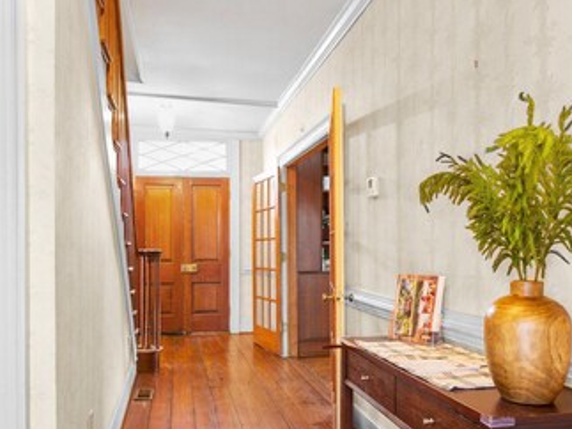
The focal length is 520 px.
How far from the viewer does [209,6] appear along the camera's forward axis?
3.51 metres

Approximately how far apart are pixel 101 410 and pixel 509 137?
88.9 inches

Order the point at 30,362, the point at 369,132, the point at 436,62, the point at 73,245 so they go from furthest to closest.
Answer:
the point at 369,132 > the point at 436,62 > the point at 73,245 > the point at 30,362

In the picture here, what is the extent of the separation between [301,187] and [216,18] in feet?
7.44

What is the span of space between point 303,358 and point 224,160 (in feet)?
10.1

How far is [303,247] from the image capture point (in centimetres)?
550

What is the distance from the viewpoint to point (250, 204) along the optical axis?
23.1 feet

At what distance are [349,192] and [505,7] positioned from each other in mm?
1662

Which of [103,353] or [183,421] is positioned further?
[183,421]

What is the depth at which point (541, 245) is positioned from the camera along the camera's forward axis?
53.1 inches

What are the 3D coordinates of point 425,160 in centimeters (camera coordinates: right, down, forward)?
(63, -24, 242)

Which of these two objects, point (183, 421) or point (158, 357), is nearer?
point (183, 421)

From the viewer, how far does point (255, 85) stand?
5091 millimetres

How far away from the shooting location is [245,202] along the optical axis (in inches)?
278

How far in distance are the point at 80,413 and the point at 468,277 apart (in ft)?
5.29

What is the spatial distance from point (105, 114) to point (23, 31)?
1.10 meters

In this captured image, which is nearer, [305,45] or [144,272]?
[305,45]

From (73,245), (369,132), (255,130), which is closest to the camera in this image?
(73,245)

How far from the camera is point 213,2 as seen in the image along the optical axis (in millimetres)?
3457

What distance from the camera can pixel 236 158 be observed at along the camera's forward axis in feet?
23.2

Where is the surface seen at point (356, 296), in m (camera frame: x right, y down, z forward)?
(0.43, 0.51, 3.14)

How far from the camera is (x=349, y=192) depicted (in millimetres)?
3416

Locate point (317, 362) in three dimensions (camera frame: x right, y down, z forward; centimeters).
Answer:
(31, 147, 506)
